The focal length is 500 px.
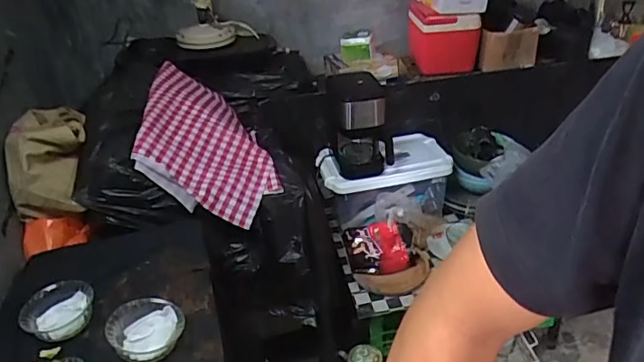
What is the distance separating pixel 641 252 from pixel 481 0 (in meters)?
1.67

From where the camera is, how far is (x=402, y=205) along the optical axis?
1.53m

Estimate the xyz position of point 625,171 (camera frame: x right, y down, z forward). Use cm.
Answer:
(14.7, -0.5, 24.4)

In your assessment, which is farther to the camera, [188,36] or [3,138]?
[188,36]

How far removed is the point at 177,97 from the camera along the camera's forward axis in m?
1.21

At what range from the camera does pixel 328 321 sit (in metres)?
1.52

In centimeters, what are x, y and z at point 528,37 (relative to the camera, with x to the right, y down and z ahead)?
(72.3, -50.1, 175.8)

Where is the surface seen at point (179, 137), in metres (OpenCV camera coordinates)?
(-0.315, -0.097, 1.112)

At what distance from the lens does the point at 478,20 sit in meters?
1.77

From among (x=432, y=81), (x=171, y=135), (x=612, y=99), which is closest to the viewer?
(x=612, y=99)

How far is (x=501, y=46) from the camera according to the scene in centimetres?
173.5

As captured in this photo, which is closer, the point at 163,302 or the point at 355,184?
the point at 163,302

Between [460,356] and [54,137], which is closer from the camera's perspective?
[460,356]

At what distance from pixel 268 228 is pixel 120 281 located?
1.155 feet

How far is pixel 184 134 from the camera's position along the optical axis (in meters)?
1.13

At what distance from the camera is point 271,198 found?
113.6 centimetres

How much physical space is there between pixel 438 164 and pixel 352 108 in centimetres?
37.3

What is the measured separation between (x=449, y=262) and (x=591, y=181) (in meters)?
0.13

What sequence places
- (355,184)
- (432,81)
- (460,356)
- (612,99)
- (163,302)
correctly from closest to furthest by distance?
(612,99) < (460,356) < (163,302) < (355,184) < (432,81)

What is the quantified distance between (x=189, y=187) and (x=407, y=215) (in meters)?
0.67

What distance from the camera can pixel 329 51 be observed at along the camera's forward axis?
2187 mm

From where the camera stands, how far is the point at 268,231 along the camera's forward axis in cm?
116.4

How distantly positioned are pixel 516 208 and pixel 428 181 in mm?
1266
